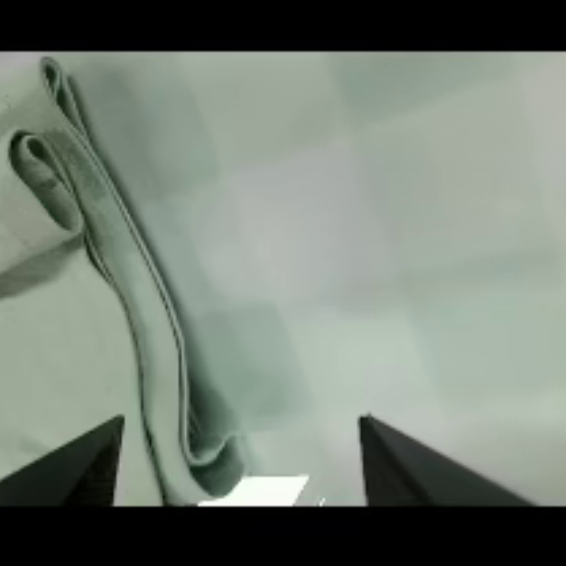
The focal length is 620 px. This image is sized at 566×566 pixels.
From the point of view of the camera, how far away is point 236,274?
0.211m

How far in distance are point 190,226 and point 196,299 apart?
0.090 ft

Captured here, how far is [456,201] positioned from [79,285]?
0.451ft

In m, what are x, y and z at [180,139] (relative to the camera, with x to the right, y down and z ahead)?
(-0.033, -0.046, 0.200)

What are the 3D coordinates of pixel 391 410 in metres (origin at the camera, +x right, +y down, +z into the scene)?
(0.036, 0.042, 0.208)

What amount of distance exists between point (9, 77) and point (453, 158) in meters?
0.148

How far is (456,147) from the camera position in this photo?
0.559ft

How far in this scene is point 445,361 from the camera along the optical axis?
0.194 meters

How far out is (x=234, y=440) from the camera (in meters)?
0.242

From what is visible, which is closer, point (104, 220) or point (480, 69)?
point (480, 69)

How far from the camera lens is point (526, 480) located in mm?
199

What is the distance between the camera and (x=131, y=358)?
0.772 feet

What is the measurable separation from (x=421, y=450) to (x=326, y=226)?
71 mm

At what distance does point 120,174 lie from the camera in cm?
21.2

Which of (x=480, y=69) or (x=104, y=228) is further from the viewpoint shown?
(x=104, y=228)

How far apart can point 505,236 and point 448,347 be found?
1.50 inches

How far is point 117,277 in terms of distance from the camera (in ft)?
0.742

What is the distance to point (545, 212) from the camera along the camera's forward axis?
0.552 ft

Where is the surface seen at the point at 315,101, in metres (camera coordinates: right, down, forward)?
(0.009, -0.051, 0.179)
